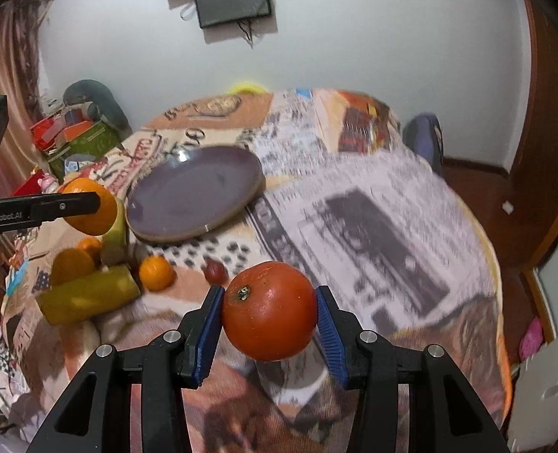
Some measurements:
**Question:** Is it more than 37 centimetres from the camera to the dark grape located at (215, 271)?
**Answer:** no

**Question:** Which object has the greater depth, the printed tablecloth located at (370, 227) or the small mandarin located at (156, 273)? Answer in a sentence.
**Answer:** In terms of distance to the camera, between the printed tablecloth located at (370, 227) and the small mandarin located at (156, 273) the larger belongs to the printed tablecloth.

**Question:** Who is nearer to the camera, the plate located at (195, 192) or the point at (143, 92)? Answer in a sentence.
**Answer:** In this photo, of the plate located at (195, 192) and the point at (143, 92), the one closer to the camera is the plate located at (195, 192).

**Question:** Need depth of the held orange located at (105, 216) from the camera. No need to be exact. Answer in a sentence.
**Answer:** Judging by eye, the held orange located at (105, 216) is 17 centimetres from the camera.

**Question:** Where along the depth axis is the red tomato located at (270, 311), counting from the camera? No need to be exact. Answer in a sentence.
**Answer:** The red tomato located at (270, 311) lies at roughly 9 centimetres from the camera.

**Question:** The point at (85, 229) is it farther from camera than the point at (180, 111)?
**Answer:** no

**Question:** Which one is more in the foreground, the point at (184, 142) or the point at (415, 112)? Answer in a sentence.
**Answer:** Of the point at (415, 112) and the point at (184, 142), the one nearer the lens is the point at (184, 142).

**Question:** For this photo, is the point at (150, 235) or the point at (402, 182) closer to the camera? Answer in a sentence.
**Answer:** Measured from the camera, the closer of the point at (150, 235) and the point at (402, 182) is the point at (150, 235).

